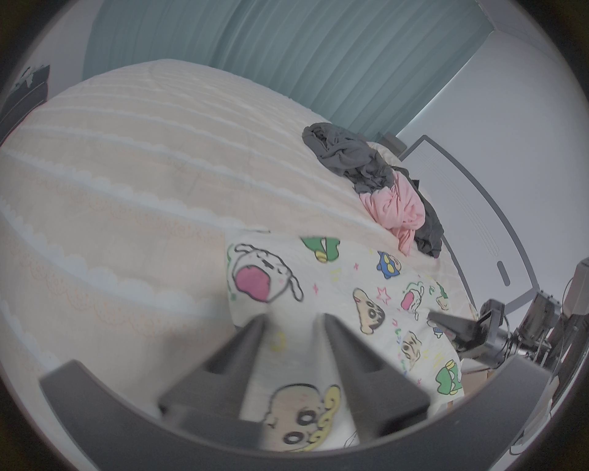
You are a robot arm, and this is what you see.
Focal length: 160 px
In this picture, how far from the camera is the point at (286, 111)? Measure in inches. 20.4in
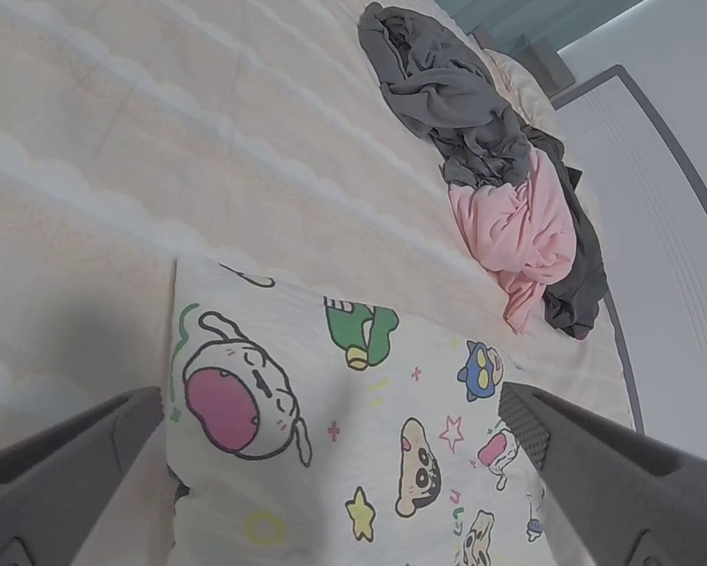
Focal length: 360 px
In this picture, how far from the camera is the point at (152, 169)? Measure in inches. 5.7in
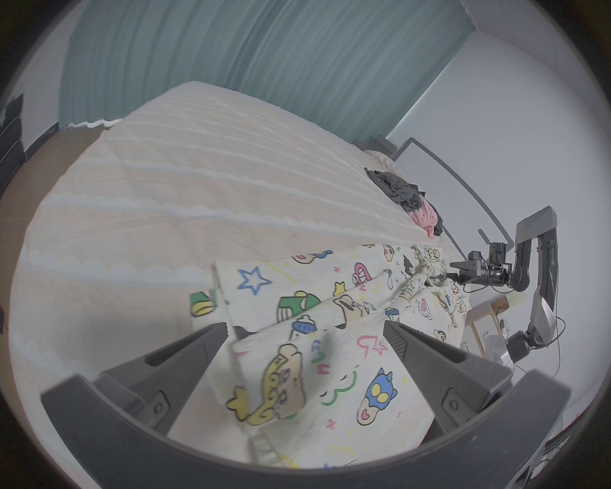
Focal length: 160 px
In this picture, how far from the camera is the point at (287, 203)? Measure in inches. 9.5in
